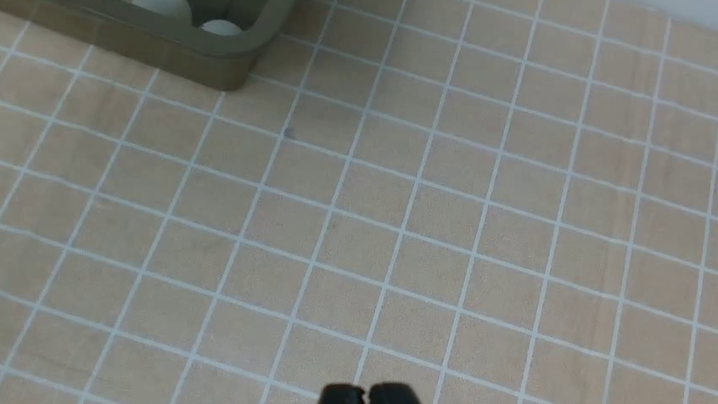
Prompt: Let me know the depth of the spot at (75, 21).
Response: 50.2 cm

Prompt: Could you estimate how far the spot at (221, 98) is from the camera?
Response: 52.3 cm

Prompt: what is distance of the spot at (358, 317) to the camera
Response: 46.6 cm

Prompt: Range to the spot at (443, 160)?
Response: 52.0 cm

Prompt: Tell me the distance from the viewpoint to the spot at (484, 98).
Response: 54.5 cm

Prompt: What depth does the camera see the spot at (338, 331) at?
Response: 46.1 cm

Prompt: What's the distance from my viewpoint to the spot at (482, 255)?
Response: 49.3 cm

